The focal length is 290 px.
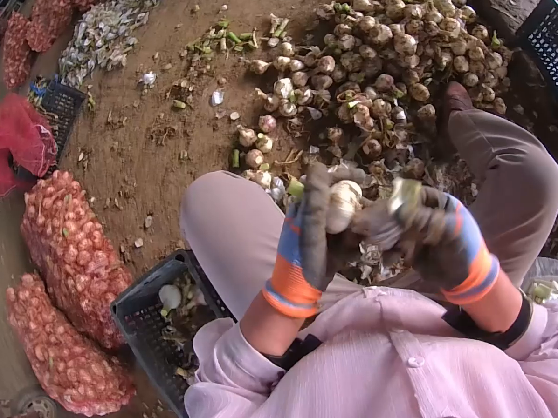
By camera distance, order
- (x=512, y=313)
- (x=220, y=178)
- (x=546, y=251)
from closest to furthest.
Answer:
(x=512, y=313), (x=220, y=178), (x=546, y=251)

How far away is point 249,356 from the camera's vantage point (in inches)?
10.42

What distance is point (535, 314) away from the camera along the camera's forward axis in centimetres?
19.9

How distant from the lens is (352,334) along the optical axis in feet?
0.882

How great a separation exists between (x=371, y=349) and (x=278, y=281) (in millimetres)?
108

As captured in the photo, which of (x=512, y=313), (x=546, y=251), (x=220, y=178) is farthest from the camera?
(x=546, y=251)

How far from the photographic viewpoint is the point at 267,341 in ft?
0.873

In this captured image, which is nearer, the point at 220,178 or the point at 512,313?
the point at 512,313

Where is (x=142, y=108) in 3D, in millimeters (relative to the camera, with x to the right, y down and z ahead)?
(-497, -367, 903)

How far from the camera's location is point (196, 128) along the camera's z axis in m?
0.841

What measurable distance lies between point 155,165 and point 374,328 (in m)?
0.823

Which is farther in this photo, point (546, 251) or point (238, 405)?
point (546, 251)

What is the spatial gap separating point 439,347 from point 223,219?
1.056ft

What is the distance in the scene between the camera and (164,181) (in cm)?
85.2

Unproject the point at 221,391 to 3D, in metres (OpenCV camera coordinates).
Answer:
(-0.063, 0.181, 0.242)

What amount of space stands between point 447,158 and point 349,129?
27.1cm

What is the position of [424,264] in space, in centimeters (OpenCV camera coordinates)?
(13.6, 5.1, 23.9)

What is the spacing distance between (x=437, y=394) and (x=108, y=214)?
1073mm

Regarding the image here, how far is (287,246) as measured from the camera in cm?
25.2

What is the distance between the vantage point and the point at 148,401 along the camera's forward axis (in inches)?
32.42

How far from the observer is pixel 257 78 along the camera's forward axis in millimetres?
819

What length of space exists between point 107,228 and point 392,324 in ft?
3.283
